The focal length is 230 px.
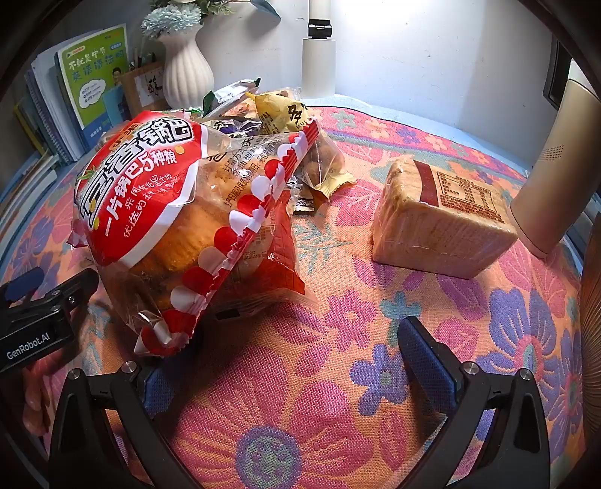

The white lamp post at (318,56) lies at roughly 225mm from the camera.
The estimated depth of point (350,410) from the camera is 82mm.
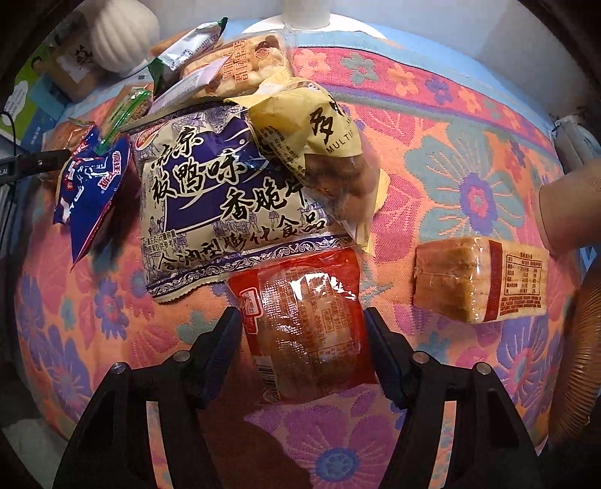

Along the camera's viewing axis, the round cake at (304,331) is 92mm out.
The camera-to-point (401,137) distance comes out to 118mm.
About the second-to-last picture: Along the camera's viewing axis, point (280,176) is 74mm out.
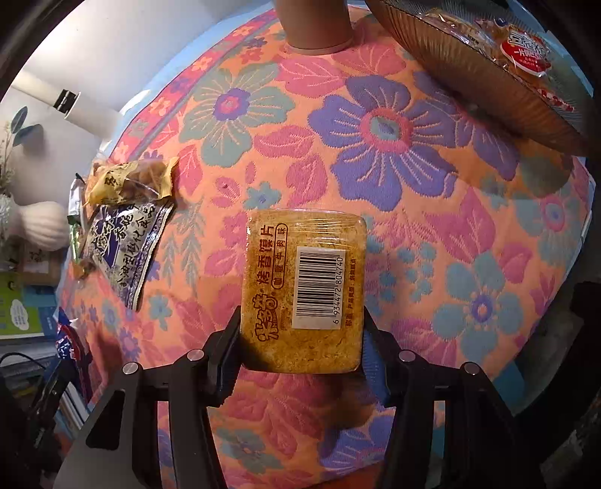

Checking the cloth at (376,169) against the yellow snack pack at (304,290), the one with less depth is the yellow snack pack.
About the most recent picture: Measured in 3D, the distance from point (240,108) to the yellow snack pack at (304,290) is 169mm.
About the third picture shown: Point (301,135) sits 152mm from the camera.
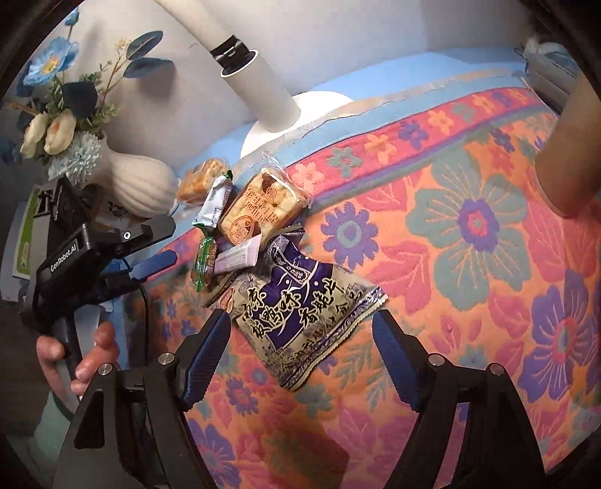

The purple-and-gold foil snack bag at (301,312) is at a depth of 163mm.
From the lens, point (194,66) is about 200mm away.
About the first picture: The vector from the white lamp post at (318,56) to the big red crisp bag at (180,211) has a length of 301mm.
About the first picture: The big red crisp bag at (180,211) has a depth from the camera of 60mm.
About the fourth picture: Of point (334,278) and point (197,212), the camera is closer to point (334,278).
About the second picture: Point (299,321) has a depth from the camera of 93mm.
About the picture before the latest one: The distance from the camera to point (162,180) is 178mm.
